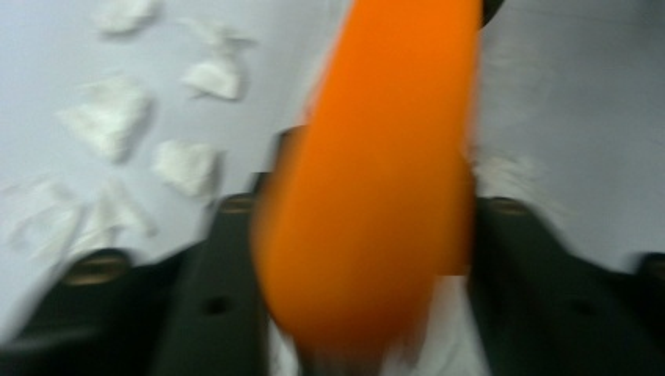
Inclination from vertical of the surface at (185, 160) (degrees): 79
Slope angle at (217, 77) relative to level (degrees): 4
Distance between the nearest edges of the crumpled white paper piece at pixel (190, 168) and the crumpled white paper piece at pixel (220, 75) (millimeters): 29
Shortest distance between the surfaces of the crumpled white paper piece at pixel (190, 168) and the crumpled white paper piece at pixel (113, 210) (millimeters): 19
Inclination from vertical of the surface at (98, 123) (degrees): 90
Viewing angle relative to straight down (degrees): 15
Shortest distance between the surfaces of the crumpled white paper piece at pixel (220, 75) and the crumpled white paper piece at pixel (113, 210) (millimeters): 68
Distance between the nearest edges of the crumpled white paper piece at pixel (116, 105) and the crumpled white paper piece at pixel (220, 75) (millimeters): 23
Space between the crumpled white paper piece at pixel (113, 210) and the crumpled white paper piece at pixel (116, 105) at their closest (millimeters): 13
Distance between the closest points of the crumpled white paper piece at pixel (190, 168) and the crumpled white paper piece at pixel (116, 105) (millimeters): 19
